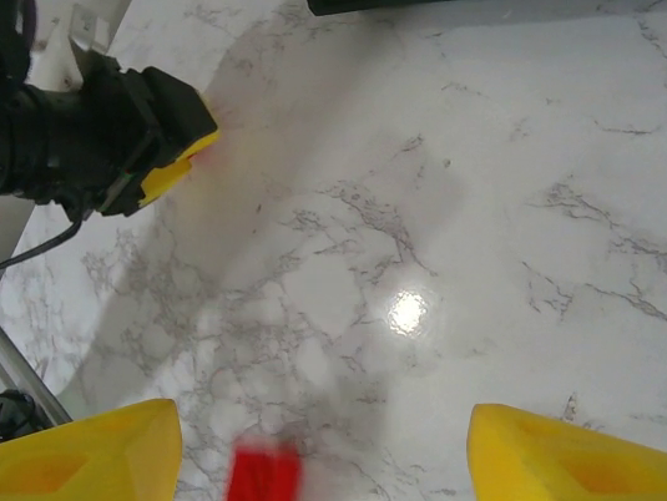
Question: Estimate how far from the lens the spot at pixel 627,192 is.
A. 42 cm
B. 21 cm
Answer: B.

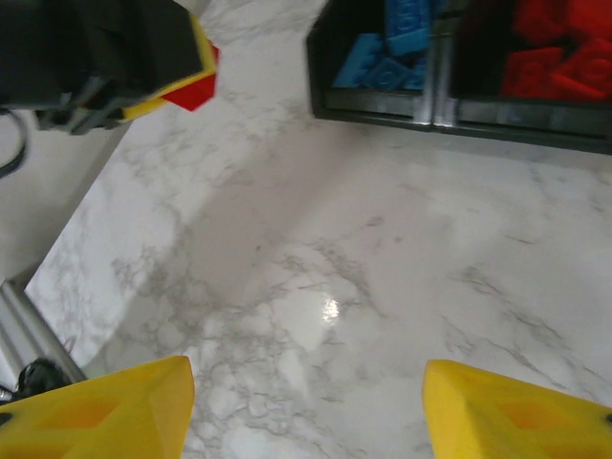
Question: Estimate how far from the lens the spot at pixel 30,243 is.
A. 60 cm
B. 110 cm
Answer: A.

